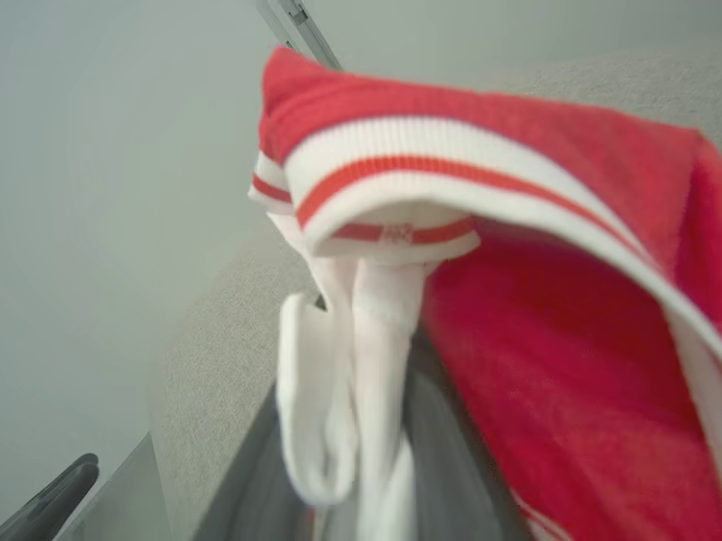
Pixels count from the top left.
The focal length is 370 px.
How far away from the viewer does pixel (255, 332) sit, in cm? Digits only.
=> 32.9
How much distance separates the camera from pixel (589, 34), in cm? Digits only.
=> 49.4
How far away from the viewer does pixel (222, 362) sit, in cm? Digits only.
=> 32.5
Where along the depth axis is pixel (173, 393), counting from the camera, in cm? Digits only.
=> 35.0
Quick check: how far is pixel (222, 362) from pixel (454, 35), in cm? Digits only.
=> 60.7
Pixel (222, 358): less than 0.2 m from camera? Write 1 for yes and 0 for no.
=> 0
